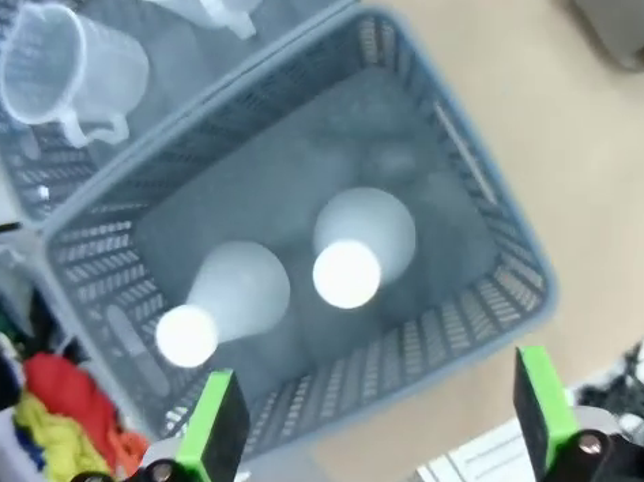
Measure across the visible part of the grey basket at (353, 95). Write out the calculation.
Actual span: about 22.0 cm
Edges: (198, 110), (381, 402)
Apparent span = sqrt((381 - 198)^2 + (402 - 110)^2) = 345 px
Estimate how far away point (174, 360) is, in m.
0.299
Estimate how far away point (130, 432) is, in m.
1.320
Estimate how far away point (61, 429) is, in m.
1.253
